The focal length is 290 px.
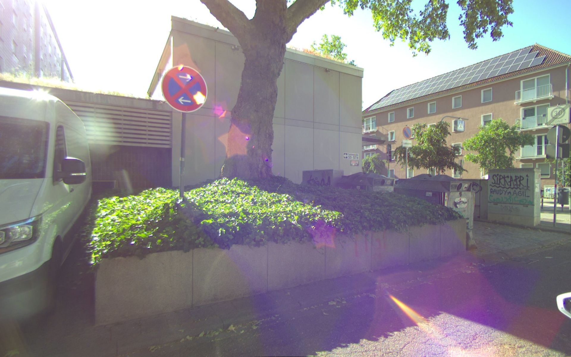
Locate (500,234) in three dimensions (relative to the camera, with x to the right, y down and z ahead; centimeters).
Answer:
(597, 146, 822)

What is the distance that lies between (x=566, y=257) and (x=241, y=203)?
22.2 feet

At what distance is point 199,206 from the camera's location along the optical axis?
4.15m

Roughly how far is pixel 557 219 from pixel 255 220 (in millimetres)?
12002

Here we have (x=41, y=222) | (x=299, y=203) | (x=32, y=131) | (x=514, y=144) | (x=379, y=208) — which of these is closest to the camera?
(x=41, y=222)

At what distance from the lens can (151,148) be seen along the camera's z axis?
11.7 metres

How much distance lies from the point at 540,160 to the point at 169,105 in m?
36.9

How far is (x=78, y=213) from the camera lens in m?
5.41

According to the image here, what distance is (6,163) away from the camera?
3.05m

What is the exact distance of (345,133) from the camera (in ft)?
51.8

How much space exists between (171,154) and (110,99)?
8.67 ft

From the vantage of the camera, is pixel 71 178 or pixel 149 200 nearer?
pixel 71 178

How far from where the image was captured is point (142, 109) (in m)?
10.7

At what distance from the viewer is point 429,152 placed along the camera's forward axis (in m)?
19.3

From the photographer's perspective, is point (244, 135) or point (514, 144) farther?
point (514, 144)

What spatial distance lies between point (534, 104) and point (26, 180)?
39326 mm

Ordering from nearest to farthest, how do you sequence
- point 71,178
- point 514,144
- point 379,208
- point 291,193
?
point 71,178 < point 379,208 < point 291,193 < point 514,144

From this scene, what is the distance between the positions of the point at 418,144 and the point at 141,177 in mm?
16305

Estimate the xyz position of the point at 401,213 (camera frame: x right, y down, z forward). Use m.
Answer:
(2.14, 0.59, 5.51)

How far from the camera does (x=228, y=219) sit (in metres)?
3.97

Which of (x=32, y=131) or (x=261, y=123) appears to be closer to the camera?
(x=32, y=131)

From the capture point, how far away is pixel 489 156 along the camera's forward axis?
26986 millimetres

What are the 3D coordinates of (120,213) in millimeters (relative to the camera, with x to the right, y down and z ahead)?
(-2396, 446, 4189)
